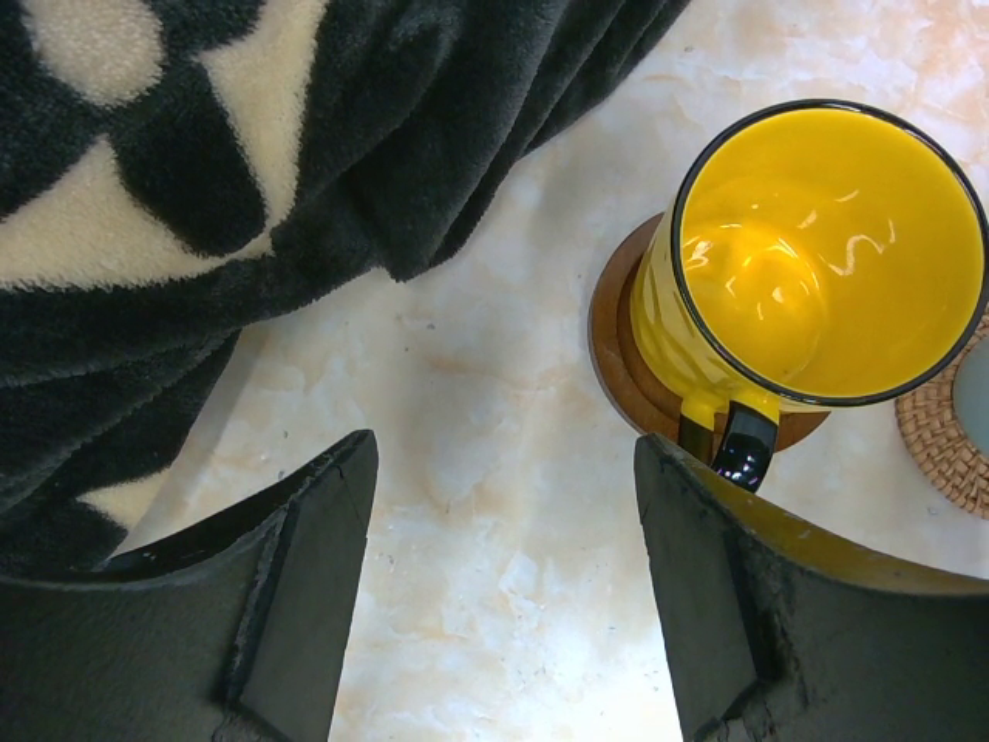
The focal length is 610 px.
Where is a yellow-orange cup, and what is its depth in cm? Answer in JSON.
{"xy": [812, 277], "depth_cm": 24.0}
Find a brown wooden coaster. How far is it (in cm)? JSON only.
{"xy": [634, 390], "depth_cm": 24.6}
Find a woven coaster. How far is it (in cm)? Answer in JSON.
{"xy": [938, 447], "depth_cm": 24.6}
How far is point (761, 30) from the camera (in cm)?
27.7
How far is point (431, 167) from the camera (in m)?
0.180
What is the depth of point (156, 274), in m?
0.133
